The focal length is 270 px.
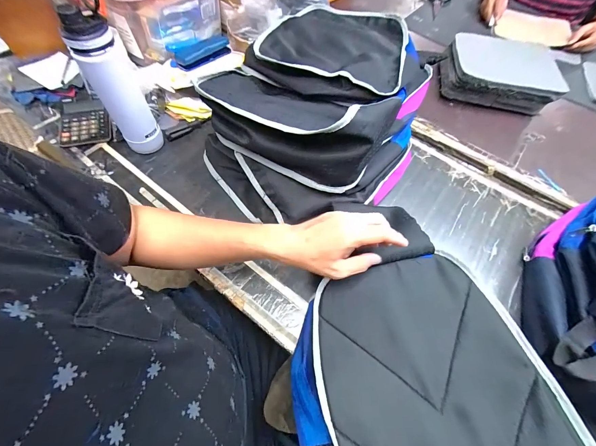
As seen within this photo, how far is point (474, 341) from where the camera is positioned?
0.38 metres

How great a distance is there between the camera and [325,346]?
39.2cm

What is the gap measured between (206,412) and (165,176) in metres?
0.48

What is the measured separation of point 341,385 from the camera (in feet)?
1.23

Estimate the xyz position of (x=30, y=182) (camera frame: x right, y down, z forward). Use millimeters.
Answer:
(-221, -34, 224)

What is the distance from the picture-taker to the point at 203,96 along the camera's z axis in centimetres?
44.9

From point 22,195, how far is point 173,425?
0.805ft

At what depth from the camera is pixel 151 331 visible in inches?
10.74

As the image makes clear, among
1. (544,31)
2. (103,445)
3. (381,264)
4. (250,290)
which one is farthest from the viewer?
(544,31)

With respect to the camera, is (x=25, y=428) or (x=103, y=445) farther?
(x=103, y=445)

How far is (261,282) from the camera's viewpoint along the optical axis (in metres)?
0.49

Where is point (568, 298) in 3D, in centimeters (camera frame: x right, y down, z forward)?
(44.2, 12.4, 43.3)

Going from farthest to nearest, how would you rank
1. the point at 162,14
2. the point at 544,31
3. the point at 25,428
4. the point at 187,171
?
the point at 544,31
the point at 162,14
the point at 187,171
the point at 25,428

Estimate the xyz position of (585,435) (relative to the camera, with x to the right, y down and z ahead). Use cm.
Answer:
(34.8, 25.8, 32.0)

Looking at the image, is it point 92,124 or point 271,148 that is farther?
point 92,124

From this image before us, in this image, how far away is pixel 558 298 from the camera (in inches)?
17.43

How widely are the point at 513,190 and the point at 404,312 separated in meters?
0.46

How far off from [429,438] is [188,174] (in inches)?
24.70

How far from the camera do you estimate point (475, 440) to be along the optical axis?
0.34m

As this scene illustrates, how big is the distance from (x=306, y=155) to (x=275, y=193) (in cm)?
10.3

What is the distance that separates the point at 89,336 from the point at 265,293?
11.54 inches

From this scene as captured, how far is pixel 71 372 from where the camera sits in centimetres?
19.5

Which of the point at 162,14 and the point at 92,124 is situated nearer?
the point at 92,124
